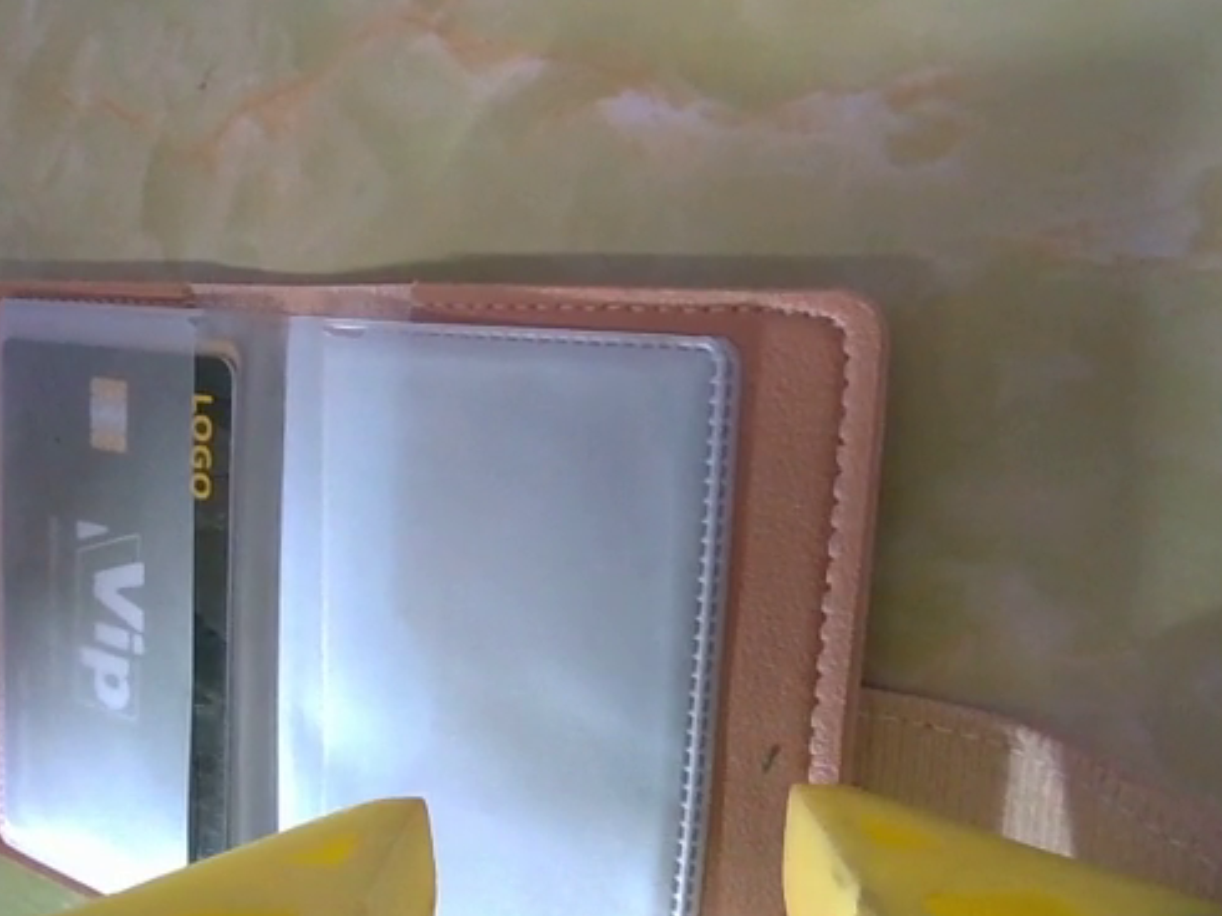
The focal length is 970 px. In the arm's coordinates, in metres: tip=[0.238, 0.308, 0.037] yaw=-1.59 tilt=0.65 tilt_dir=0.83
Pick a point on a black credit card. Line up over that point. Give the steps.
Black credit card: at (123, 606)
Where the gripper would land: (688, 776)
Gap right in the image ≈ -0.093 m
Gap up in the image ≈ 0.014 m
Image right, in the arm's axes = (cos(yaw), sin(yaw)) = (cos(-1.59), sin(-1.59)) = (-0.019, -1.000)
Image up, in the arm's axes = (-sin(yaw), cos(yaw)) = (1.000, -0.019)
Move = gap right · image right + gap up · image up = -0.093 · (-0.019, -1.000) + 0.014 · (1.000, -0.019) = (0.016, 0.093) m
New position = tip + move = (0.238, 0.308) + (0.016, 0.093) = (0.254, 0.401) m
Length of the move = √(0.016² + 0.093²) = 0.094 m
Lined up before the move (within 0.02 m)? 0.094 ≥ 0.02, so no
